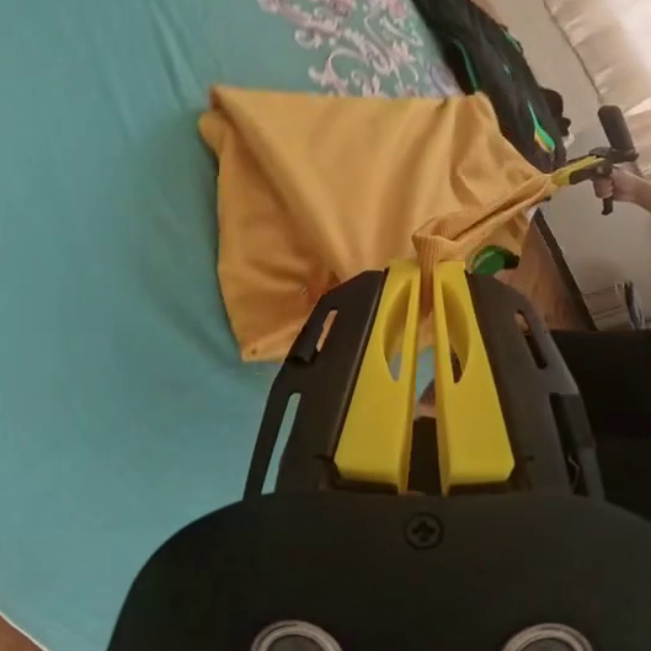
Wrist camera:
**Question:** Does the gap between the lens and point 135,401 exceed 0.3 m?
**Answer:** No

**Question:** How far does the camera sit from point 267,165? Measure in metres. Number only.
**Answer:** 0.242

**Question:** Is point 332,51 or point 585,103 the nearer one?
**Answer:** point 332,51

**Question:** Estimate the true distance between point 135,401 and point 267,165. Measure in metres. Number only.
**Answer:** 0.181

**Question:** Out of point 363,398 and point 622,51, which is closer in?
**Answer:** point 363,398

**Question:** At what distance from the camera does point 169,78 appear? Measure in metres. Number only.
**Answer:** 0.244

